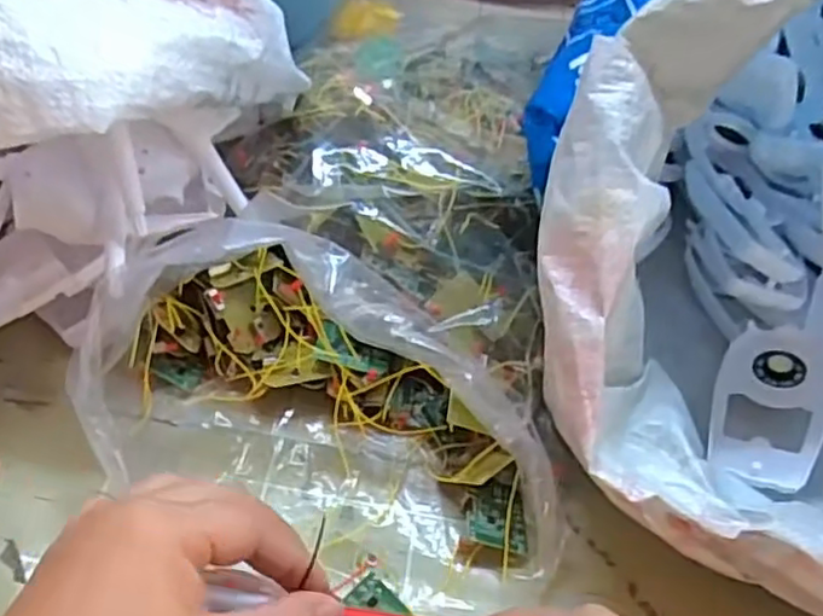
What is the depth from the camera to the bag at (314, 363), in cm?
45.1
